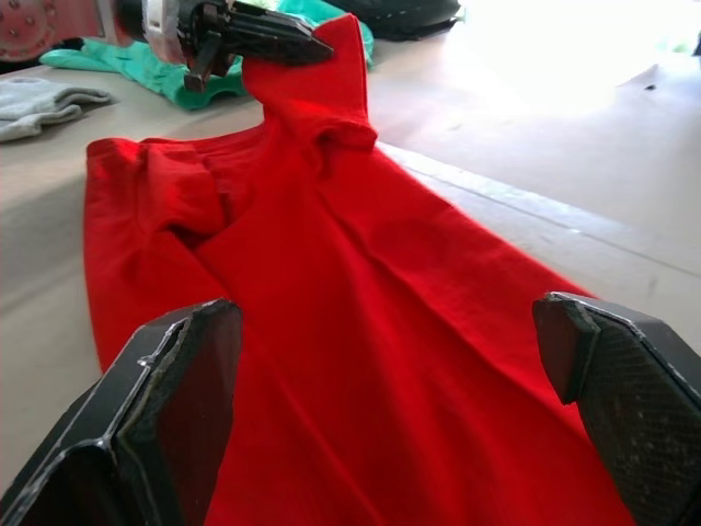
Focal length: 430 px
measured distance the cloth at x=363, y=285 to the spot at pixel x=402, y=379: 2 inches.
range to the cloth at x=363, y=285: 8 inches.
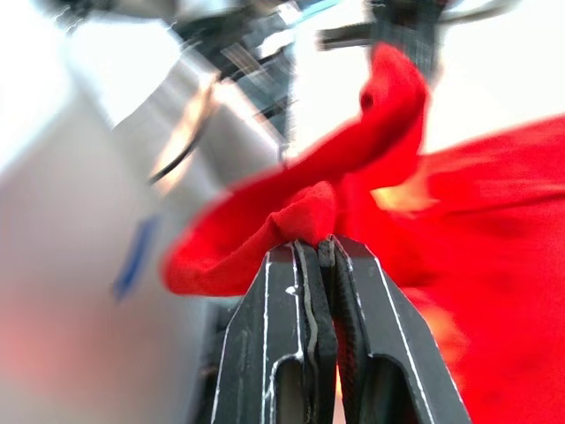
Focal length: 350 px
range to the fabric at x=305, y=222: 4 inches.
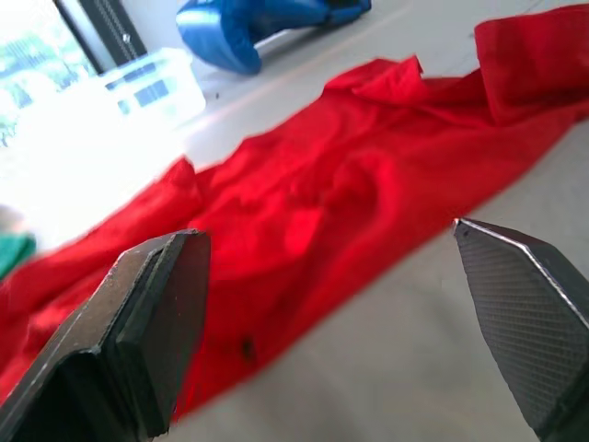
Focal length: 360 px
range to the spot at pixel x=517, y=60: 8 inches.
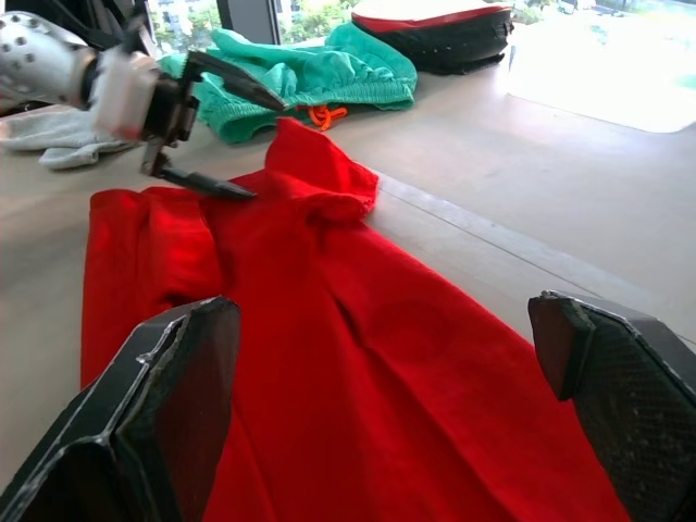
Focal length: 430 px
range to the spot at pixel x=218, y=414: 3 inches.
